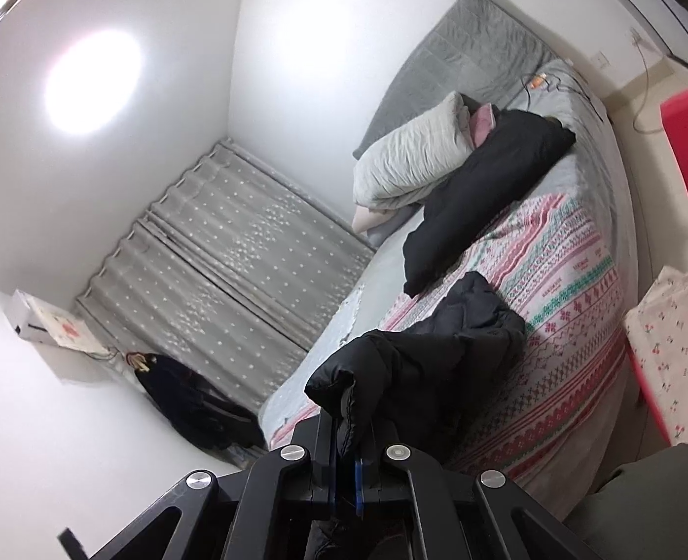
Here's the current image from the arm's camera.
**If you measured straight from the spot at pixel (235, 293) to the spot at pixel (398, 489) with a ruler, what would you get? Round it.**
Approximately 2.80 metres.

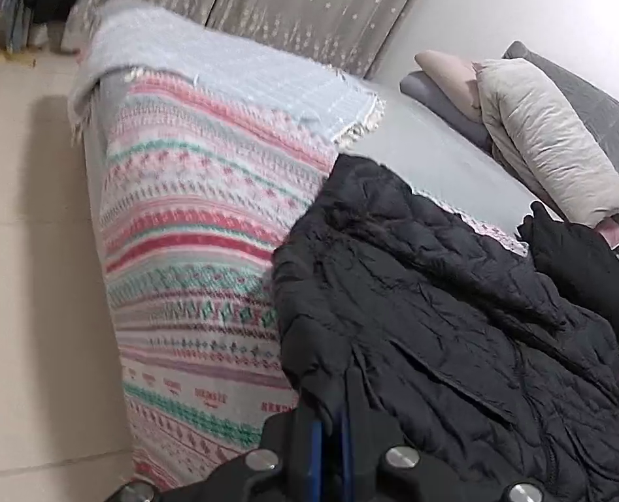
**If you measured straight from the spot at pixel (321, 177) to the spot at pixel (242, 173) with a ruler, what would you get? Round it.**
Approximately 0.15 metres.

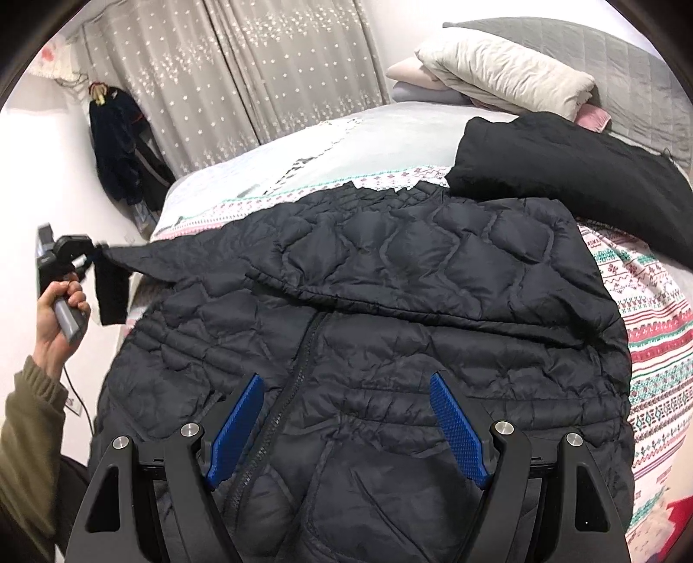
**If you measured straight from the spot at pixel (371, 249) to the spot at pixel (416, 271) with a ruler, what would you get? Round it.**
Approximately 0.06 metres.

